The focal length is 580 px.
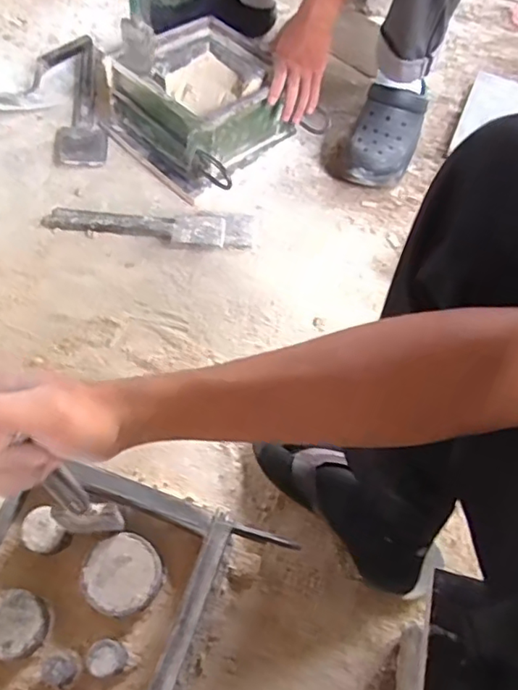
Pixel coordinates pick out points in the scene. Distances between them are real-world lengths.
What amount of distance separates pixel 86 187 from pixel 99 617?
2.109ft

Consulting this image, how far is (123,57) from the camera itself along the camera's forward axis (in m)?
0.87

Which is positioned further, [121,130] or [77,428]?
[121,130]

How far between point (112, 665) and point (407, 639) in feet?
0.99

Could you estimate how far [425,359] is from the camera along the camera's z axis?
0.34m

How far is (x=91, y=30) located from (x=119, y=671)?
1.13 m

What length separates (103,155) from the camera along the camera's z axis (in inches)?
37.41

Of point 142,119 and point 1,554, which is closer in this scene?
point 1,554

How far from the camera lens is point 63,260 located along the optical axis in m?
0.87

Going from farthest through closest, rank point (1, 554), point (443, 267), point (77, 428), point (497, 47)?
point (497, 47), point (1, 554), point (443, 267), point (77, 428)

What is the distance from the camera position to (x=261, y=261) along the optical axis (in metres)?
0.89

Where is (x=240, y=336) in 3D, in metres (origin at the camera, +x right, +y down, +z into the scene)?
(-0.027, -0.012, 0.829)

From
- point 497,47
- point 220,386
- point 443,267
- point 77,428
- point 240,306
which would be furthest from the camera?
point 497,47

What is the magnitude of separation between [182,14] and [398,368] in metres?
1.01

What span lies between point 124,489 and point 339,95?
86.5cm

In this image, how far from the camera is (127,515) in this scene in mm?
597

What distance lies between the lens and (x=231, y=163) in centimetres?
94.8

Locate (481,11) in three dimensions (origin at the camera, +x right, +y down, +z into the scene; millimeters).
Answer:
(494, -742, 1296)

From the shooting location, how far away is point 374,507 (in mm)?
569

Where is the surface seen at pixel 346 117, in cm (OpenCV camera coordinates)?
(16.1, -41.8, 107.0)

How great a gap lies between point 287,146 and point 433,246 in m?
0.69

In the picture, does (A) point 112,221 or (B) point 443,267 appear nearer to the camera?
(B) point 443,267

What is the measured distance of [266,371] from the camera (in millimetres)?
356
